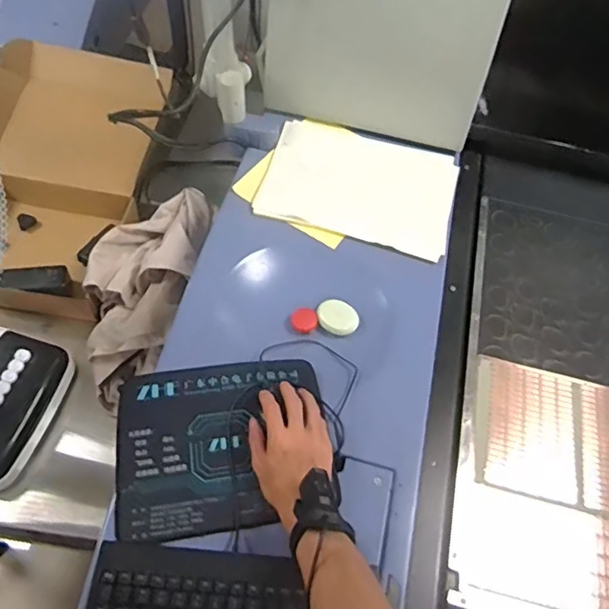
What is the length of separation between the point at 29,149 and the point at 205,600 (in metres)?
1.012

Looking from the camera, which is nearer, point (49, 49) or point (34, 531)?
point (34, 531)

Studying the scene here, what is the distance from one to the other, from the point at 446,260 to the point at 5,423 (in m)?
0.750

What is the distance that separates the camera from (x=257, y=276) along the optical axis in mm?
830

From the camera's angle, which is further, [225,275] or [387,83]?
[387,83]

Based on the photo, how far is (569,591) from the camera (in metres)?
0.617

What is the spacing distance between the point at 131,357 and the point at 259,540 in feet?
1.514

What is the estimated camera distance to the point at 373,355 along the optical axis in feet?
2.512

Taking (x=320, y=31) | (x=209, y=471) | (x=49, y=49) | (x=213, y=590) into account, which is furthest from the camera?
(x=49, y=49)

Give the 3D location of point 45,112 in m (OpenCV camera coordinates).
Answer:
(-0.572, -0.424, 1.221)

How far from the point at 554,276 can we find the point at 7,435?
906mm

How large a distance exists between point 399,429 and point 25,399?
61.7cm

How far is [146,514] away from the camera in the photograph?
62.3 centimetres

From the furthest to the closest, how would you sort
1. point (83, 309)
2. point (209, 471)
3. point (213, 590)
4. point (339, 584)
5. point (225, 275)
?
point (83, 309) > point (225, 275) > point (209, 471) > point (213, 590) > point (339, 584)

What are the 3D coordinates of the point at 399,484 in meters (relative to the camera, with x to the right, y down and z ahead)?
(0.114, 0.216, 0.663)

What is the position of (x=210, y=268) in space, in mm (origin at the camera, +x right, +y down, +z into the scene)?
(-139, -53, 816)

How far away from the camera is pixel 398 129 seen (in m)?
0.980

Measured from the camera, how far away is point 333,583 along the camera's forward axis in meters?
0.457

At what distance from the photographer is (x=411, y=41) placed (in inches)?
34.81

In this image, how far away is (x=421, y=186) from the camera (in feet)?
3.080

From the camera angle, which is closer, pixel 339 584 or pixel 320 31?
pixel 339 584

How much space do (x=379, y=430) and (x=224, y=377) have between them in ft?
0.694

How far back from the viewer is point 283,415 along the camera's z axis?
642 mm
